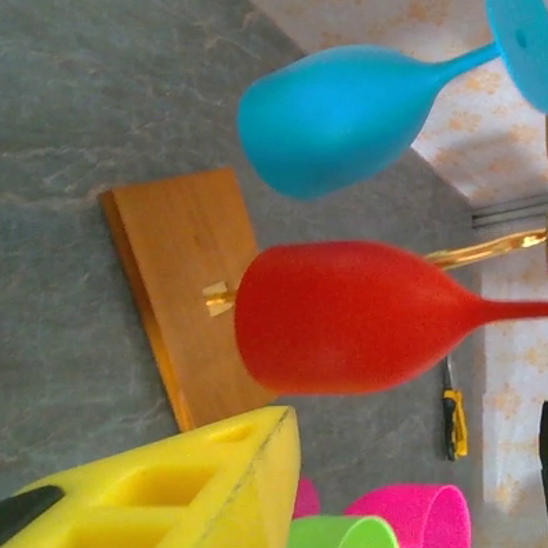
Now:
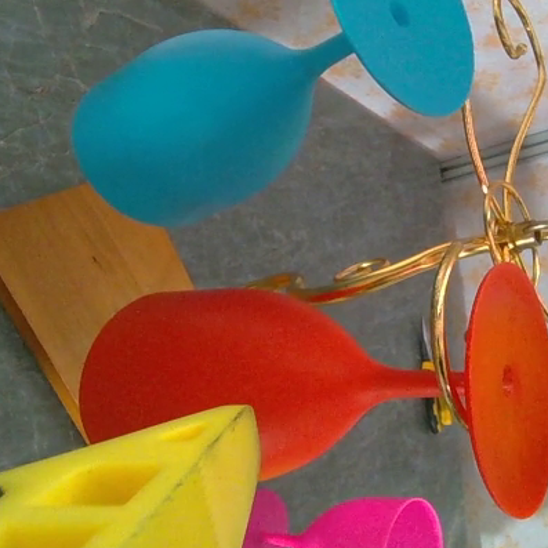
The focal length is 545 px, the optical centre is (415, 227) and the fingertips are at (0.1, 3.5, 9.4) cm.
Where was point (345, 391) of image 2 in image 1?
[447, 320]
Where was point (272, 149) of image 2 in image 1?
[400, 135]
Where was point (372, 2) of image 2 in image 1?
[507, 26]
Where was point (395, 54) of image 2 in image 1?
[520, 63]
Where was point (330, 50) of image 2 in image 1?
[465, 61]
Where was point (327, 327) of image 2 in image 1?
[435, 269]
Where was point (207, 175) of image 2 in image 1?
[348, 150]
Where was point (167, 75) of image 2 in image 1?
[331, 70]
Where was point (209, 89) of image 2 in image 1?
[363, 82]
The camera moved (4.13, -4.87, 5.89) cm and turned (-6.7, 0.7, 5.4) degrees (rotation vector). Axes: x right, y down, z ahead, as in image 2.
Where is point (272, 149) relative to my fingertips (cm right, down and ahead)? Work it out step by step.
In image 1: (400, 135)
Lens distortion: small
With the camera's turn undone = (400, 135) rotated by (6.7, -0.7, -5.4) degrees = (381, 70)
Disparity in x = 381 - 272 = 109 px
Pixels from centre = 381 - 415 = -34 px
Depth = (focal length * move right - pixels from centre * move ahead) / disparity = (545 * 4.13 - (-34) * 5.89) / 109 = (2250.85 - (-200.26)) / 109 = 2451.11 / 109 = 22.5 cm
Right of the camera = (x - centre x) * depth / focal length = (272 - 415) * 22.5 / 545 = -5.9 cm
Down from the camera = (y - centre y) * depth / focal length = (149 - 227) * 22.5 / 545 = -3.2 cm
From the fingertips = (right, down, depth) - fingertips = (-5.9, -3.2, 22.5) - (0.1, 3.5, 9.4) = (-6.0, -6.7, 13.1) cm
Between the fingers? no
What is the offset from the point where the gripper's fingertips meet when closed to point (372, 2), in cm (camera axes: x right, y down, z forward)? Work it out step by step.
In image 1: (507, 26)
Lens distortion: small
With the camera's turn undone = (507, 26) rotated by (6.7, -0.7, -5.4) degrees = (481, -58)
Disparity in x = 481 - 372 = 109 px
Pixels from centre = 481 - 415 = 66 px
Depth = (focal length * move right - pixels from centre * move ahead) / disparity = (545 * 4.13 - 66 * 5.89) / 109 = (2250.85 - 388.74) / 109 = 1862.11 / 109 = 17.1 cm
Right of the camera = (x - centre x) * depth / focal length = (372 - 415) * 17.1 / 545 = -1.3 cm
Down from the camera = (y - centre y) * depth / focal length = (2 - 227) * 17.1 / 545 = -7.1 cm
From the fingertips = (right, down, depth) - fingertips = (-1.3, -7.1, 17.1) - (0.1, 3.5, 9.4) = (-1.4, -10.6, 7.7) cm
Between the fingers? no
